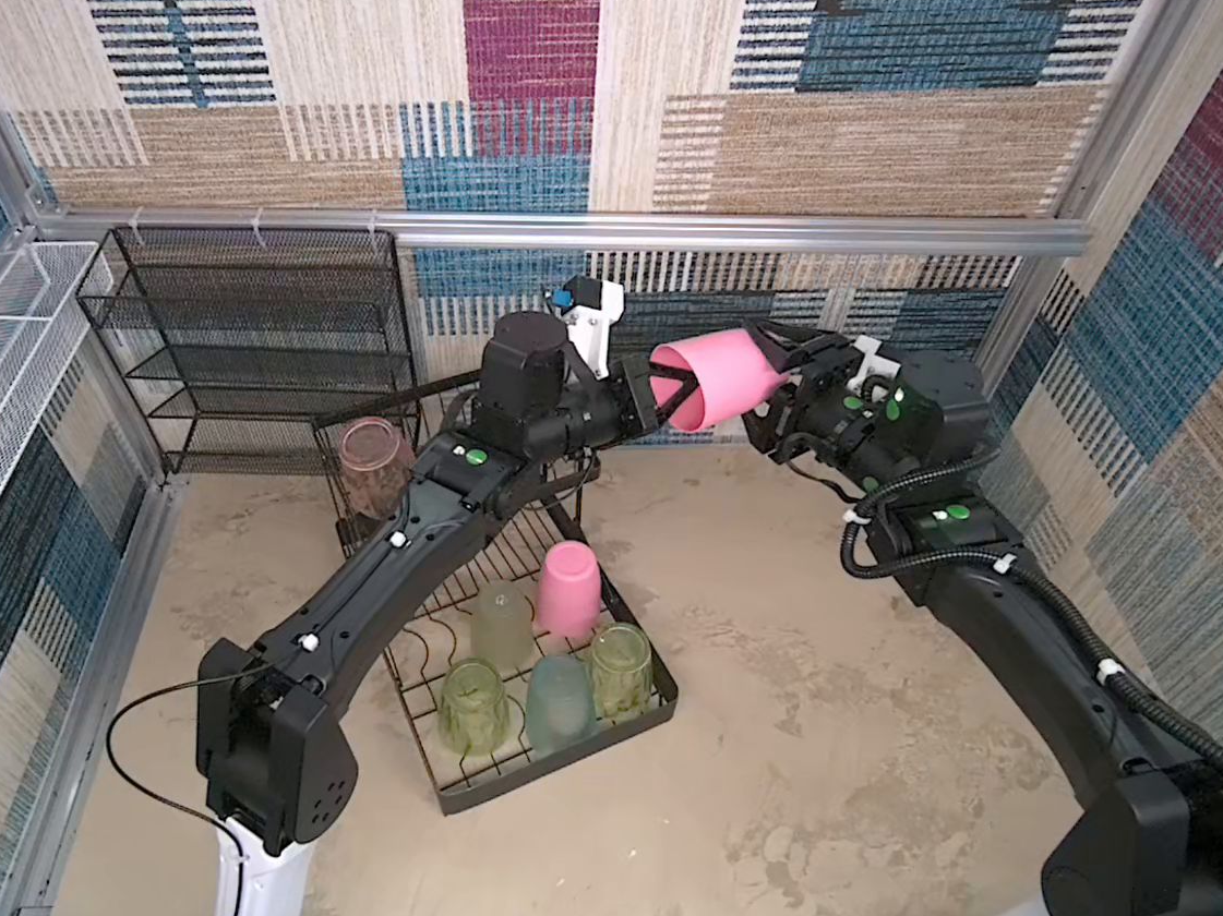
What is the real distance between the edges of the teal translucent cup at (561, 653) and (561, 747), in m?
0.113
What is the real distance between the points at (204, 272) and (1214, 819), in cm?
108.2
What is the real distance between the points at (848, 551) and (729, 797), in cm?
38.9
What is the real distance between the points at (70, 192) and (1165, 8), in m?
1.153
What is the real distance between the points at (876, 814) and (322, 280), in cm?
89.9
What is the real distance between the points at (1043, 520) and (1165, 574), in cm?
21.2
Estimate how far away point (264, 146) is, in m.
0.902
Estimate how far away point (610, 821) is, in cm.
88.6
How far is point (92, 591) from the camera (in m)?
1.091
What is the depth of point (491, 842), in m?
0.873
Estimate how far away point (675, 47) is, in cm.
83.7
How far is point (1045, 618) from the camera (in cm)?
52.4
